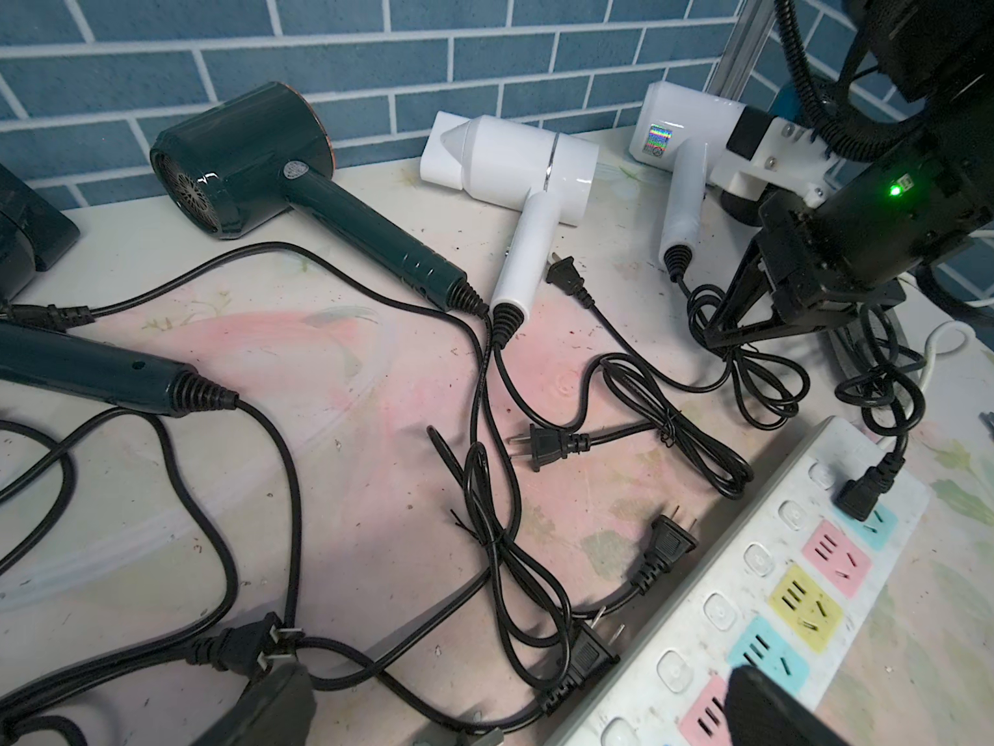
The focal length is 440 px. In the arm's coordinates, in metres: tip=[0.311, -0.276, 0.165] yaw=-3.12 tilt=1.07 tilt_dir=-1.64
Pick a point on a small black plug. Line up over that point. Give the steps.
Small black plug: at (562, 274)
Spot straight below the gripper: (468, 704)
Error right in the picture ≈ 0.059 m
Error up in the picture ≈ 0.292 m
Picture right, in the arm's axes = (cos(yaw), sin(yaw)) = (cos(-3.12), sin(-3.12)) = (-1.000, -0.022)
Picture up, in the arm's axes = (-sin(yaw), cos(yaw)) = (0.022, -1.000)
Move = error right × picture right + error up × picture up = 0.059 × (-1.000, -0.022) + 0.292 × (0.022, -1.000) = (-0.053, -0.293) m
Target = tip + move = (0.311, -0.276) + (-0.053, -0.293) = (0.258, -0.569) m
Length of the move = √((-0.053)² + (-0.293)²) = 0.298 m
Already lined up (within 0.02 m)? 0.298 ≥ 0.02, so no
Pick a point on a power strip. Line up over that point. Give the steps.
Power strip: at (775, 599)
Spot straight below the gripper: (468, 704)
Error right in the picture ≈ 0.162 m
Error up in the picture ≈ 0.046 m
Picture right, in the arm's axes = (cos(yaw), sin(yaw)) = (cos(-3.12), sin(-3.12)) = (-1.000, -0.022)
Picture up, in the arm's axes = (-sin(yaw), cos(yaw)) = (0.022, -1.000)
Move = error right × picture right + error up × picture up = 0.162 × (-1.000, -0.022) + 0.046 × (0.022, -1.000) = (-0.161, -0.050) m
Target = tip + move = (0.311, -0.276) + (-0.161, -0.050) = (0.150, -0.326) m
Length of the move = √((-0.161)² + (-0.050)²) = 0.169 m
Already lined up (within 0.02 m)? 0.169 ≥ 0.02, so no
